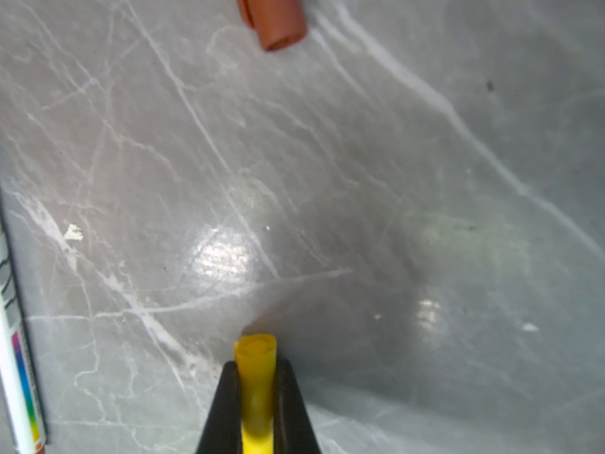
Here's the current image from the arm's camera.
What depth would a depth sensor at the camera report for the surface at <278, 119> in mm?
75mm.
I'd like the distance from the camera to the surface at <104, 61>. [mm]
74mm.
How far into the scene is the yellow pen cap seen at <255, 386>, counting from the camera in mm?
87mm.
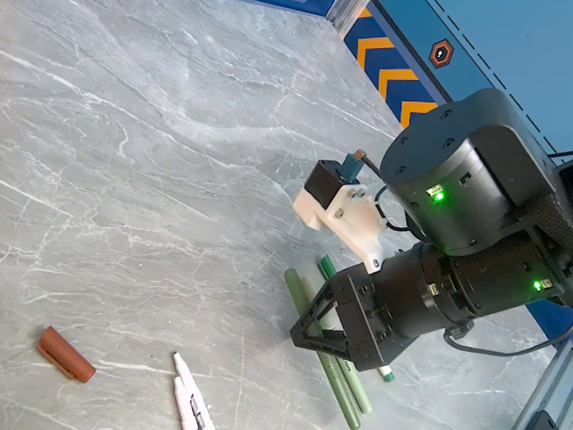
What depth would a depth sensor at the camera report for the brown cap seen at <65, 353> in mm?
263mm.
I'd like the distance from the camera to the surface at <448, 91>. [mm]
764mm.
How far into the scene is the surface at <209, 84>, counting from the camera in mm?
520mm.
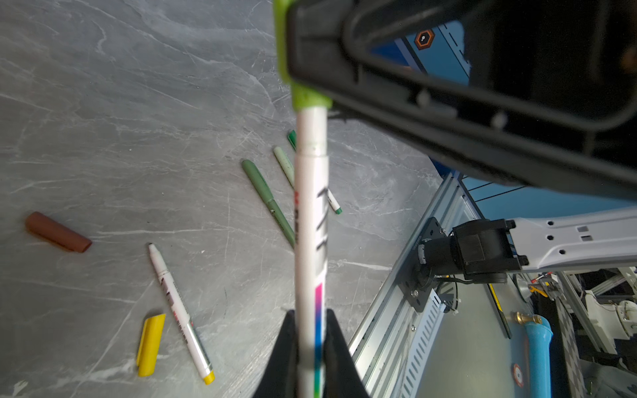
What depth would a depth sensor at the camera report for the brown cap seen at <58, 231> in mm?
176mm.
I'd like the distance from the camera to the yellow cap seen at <150, 344>. [mm]
186mm.
How far into the scene is the surface at <300, 260>, counting from the camera in mm?
70mm.
